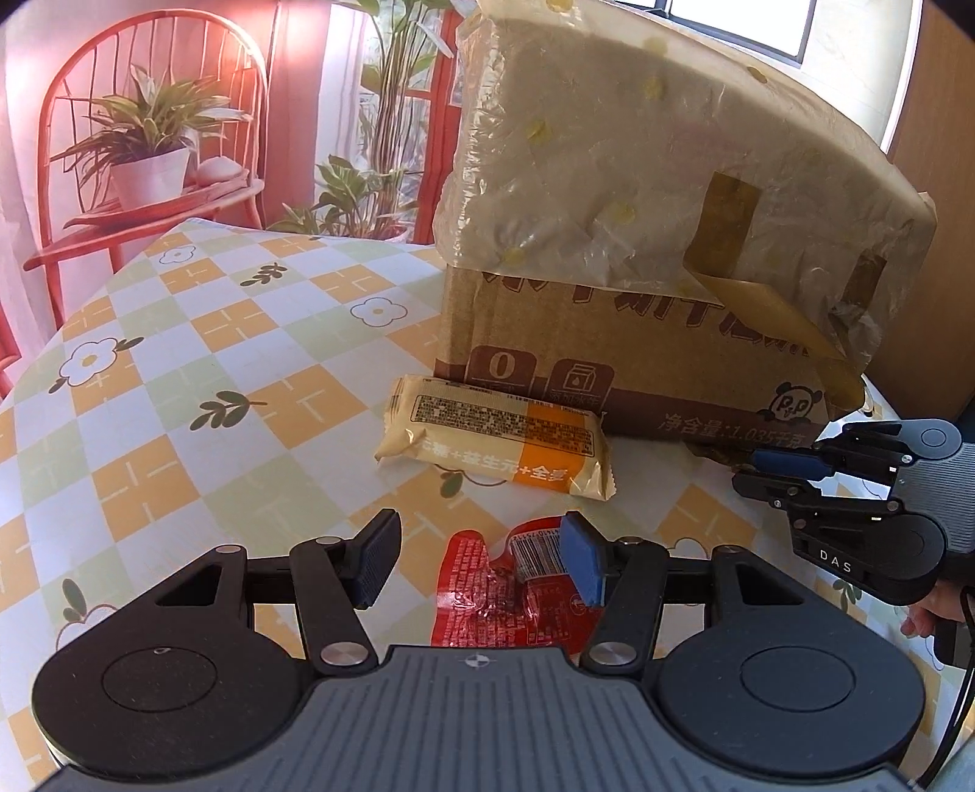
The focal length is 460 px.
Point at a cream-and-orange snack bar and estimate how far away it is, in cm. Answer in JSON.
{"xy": [493, 436], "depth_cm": 22.5}
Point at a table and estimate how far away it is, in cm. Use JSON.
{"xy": [183, 378], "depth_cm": 25.3}
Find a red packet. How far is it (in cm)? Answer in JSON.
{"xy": [487, 604], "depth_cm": 17.4}
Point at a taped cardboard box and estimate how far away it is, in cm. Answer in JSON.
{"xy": [639, 342], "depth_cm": 22.8}
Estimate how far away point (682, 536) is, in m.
0.229
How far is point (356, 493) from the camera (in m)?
0.219
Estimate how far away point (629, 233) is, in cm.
18.5
